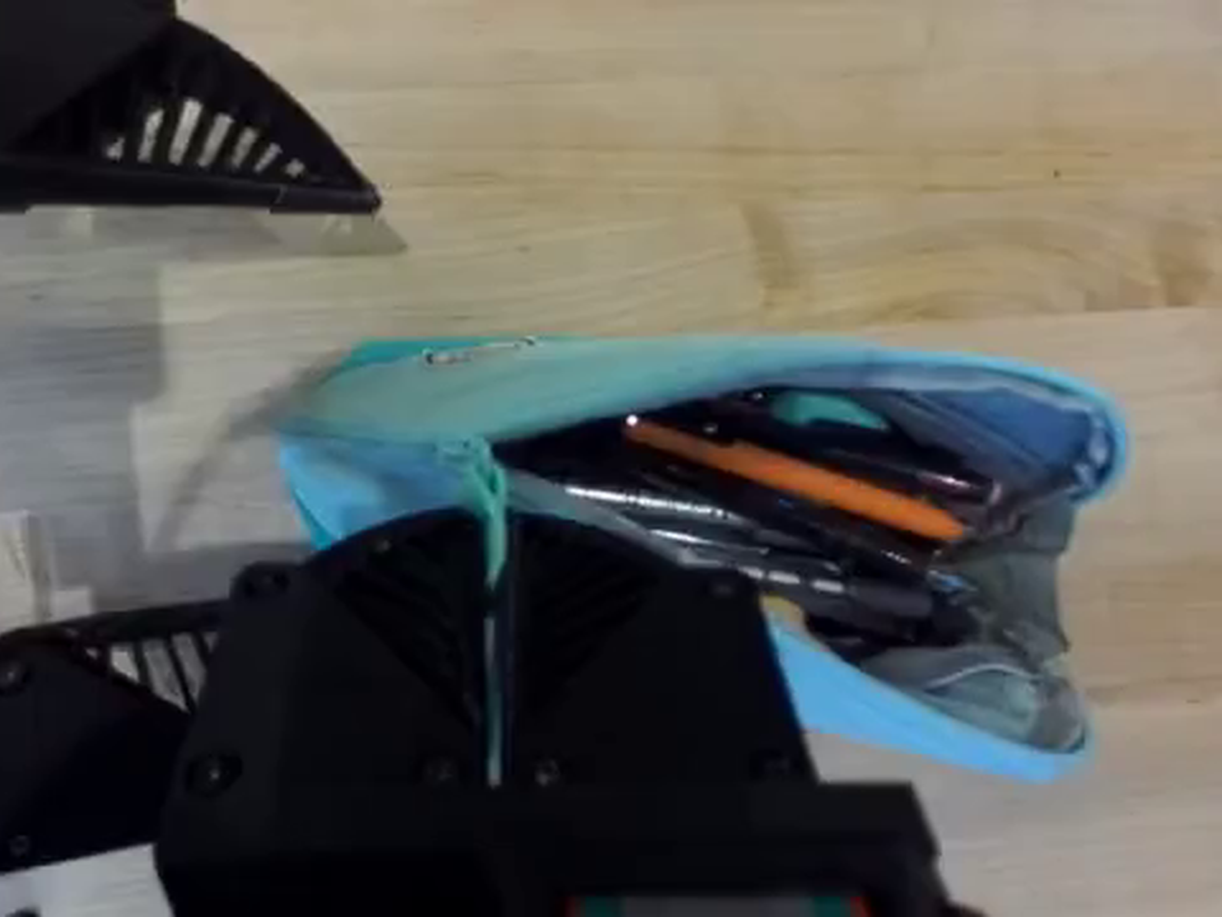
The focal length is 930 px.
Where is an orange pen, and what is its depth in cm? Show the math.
Pixel: (790, 477)
Edge pixels: (641, 428), (962, 530)
Span in the image = sqrt((962 - 641)^2 + (530 - 428)^2) = 337 px
Physical span: about 10.3 cm
Depth = focal length * physical span / span in the image = 930 * 10.3 / 337 = 28.4 cm
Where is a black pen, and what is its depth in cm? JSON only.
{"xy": [780, 551], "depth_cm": 27.6}
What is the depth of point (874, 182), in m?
0.328
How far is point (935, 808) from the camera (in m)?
0.315
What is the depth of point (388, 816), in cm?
10.0
